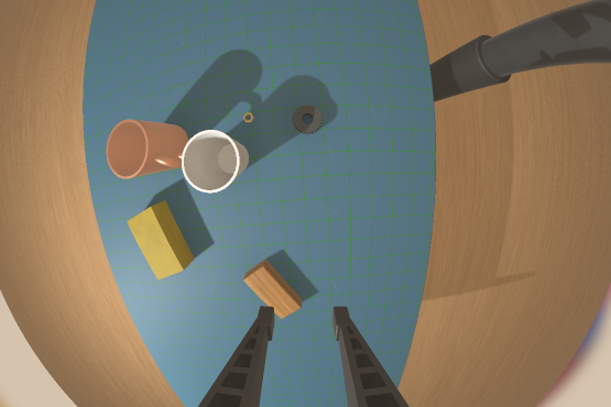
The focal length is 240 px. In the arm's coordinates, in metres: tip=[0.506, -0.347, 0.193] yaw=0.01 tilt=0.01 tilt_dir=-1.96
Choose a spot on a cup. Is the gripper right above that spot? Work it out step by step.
Cup: pixel (213, 161)
Spot straight below the gripper: (304, 204)
Offset right in the image ≈ -0.123 m
Offset up in the image ≈ 0.067 m
Image right, in the arm's axes = (cos(yaw), sin(yaw)) = (cos(0.01), sin(0.01)) = (1.000, 0.010)
Image up, in the arm's axes = (-sin(yaw), cos(yaw)) = (-0.010, 1.000)
Move = offset right × image right + offset up × image up = -0.123 × (1.000, 0.010) + 0.067 × (-0.010, 1.000) = (-0.124, 0.066) m
Target = tip + move = (0.506, -0.347) + (-0.124, 0.066) = (0.382, -0.281) m
Distance to move = √((-0.124)² + 0.066²) = 0.140 m
Lined up (within 0.02 m)? 0.140 ≥ 0.02, so no
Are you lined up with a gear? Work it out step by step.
Gear: pixel (307, 112)
Spot straight below the gripper: (304, 204)
Offset right in the image ≈ 0.004 m
Offset up in the image ≈ 0.127 m
Image right, in the arm's axes = (cos(yaw), sin(yaw)) = (cos(0.01), sin(0.01)) = (1.000, 0.010)
Image up, in the arm's axes = (-sin(yaw), cos(yaw)) = (-0.010, 1.000)
Move = offset right × image right + offset up × image up = 0.004 × (1.000, 0.010) + 0.127 × (-0.010, 1.000) = (0.003, 0.127) m
Target = tip + move = (0.506, -0.347) + (0.003, 0.127) = (0.509, -0.220) m
Distance to move = √(0.003² + 0.127²) = 0.127 m
Lined up (within 0.02 m)? 0.127 ≥ 0.02, so no
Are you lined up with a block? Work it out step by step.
Block: pixel (273, 289)
Spot straight below the gripper: (304, 204)
Offset right in the image ≈ -0.046 m
Offset up in the image ≈ -0.125 m
Image right, in the arm's axes = (cos(yaw), sin(yaw)) = (cos(0.01), sin(0.01)) = (1.000, 0.010)
Image up, in the arm's axes = (-sin(yaw), cos(yaw)) = (-0.010, 1.000)
Move = offset right × image right + offset up × image up = -0.046 × (1.000, 0.010) + (-0.125) × (-0.010, 1.000) = (-0.045, -0.125) m
Target = tip + move = (0.506, -0.347) + (-0.045, -0.125) = (0.461, -0.472) m
Distance to move = √((-0.045)² + (-0.125)²) = 0.133 m
Lined up (within 0.02 m)? 0.133 ≥ 0.02, so no
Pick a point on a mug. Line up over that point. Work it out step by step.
Mug: pixel (133, 147)
Spot straight below the gripper: (304, 204)
Offset right in the image ≈ -0.235 m
Offset up in the image ≈ 0.099 m
Image right, in the arm's axes = (cos(yaw), sin(yaw)) = (cos(0.01), sin(0.01)) = (1.000, 0.010)
Image up, in the arm's axes = (-sin(yaw), cos(yaw)) = (-0.010, 1.000)
Move = offset right × image right + offset up × image up = -0.235 × (1.000, 0.010) + 0.099 × (-0.010, 1.000) = (-0.236, 0.097) m
Target = tip + move = (0.506, -0.347) + (-0.236, 0.097) = (0.270, -0.250) m
Distance to move = √((-0.236)² + 0.097²) = 0.255 m
Lined up before moving (within 0.02 m)? 0.255 ≥ 0.02, so no
